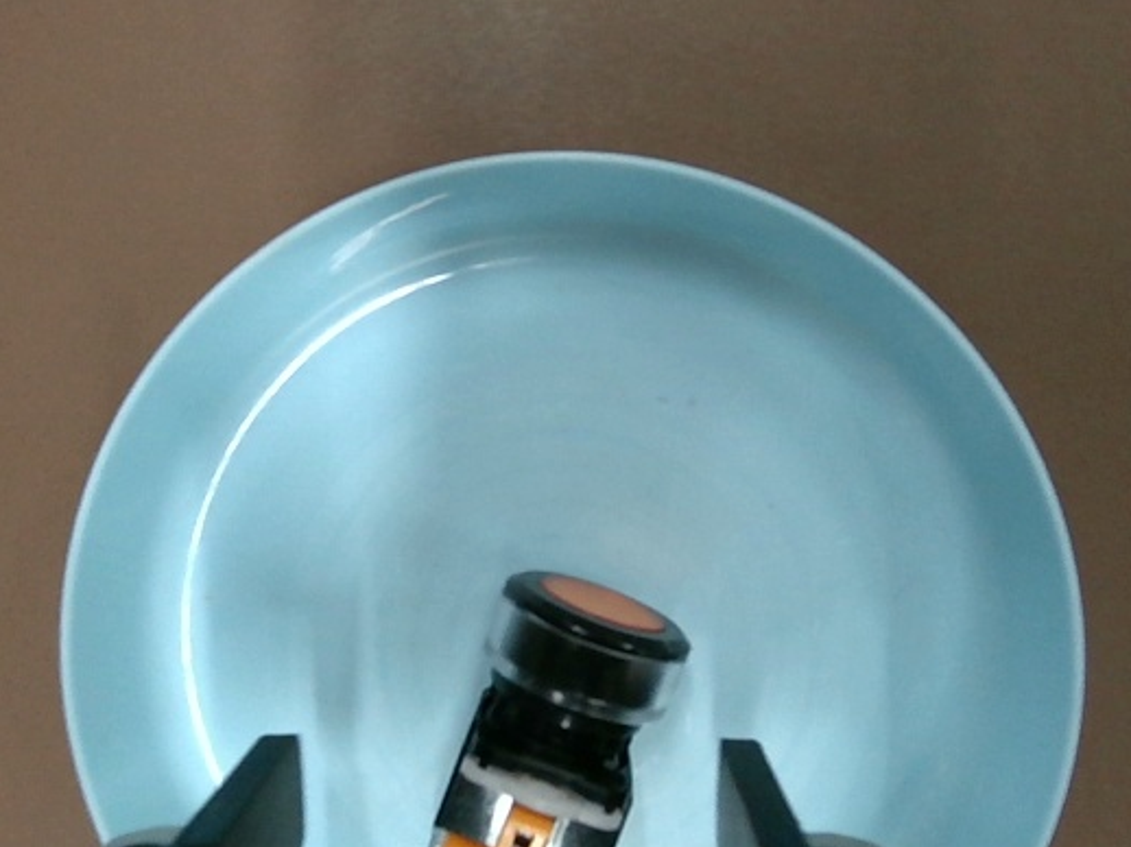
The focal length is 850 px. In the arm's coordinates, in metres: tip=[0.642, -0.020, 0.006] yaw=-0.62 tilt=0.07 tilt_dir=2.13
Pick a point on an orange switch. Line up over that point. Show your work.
Orange switch: at (551, 782)
Where the gripper would land: (508, 796)
Error right in the image: about 0.010 m
Error up in the image: about 0.013 m
Image right, in the arm's axes = (cos(yaw), sin(yaw)) = (cos(-0.62), sin(-0.62)) = (0.814, -0.581)
Image up, in the arm's axes = (-sin(yaw), cos(yaw)) = (0.581, 0.814)
Move = error right * image right + error up * image up = 0.010 * (0.814, -0.581) + 0.013 * (0.581, 0.814) = (0.016, 0.005) m
Target = tip + move = (0.642, -0.020) + (0.016, 0.005) = (0.658, -0.015) m
Distance to move = sqrt(0.016^2 + 0.005^2) = 0.017 m
Lined up to begin with (within 0.02 m)? 0.017 < 0.02, so yes
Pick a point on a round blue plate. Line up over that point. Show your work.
Round blue plate: at (577, 380)
Where the gripper would land: (508, 796)
Error right in the image: about 0.015 m
Error up in the image: about 0.079 m
Image right, in the arm's axes = (cos(yaw), sin(yaw)) = (cos(-0.62), sin(-0.62)) = (0.814, -0.581)
Image up, in the arm's axes = (-sin(yaw), cos(yaw)) = (0.581, 0.814)
Move = error right * image right + error up * image up = 0.015 * (0.814, -0.581) + 0.079 * (0.581, 0.814) = (0.058, 0.056) m
Target = tip + move = (0.642, -0.020) + (0.058, 0.056) = (0.700, 0.036) m
Distance to move = sqrt(0.058^2 + 0.056^2) = 0.081 m
Lined up to begin with (within 0.02 m)? 0.081 >= 0.02, so no
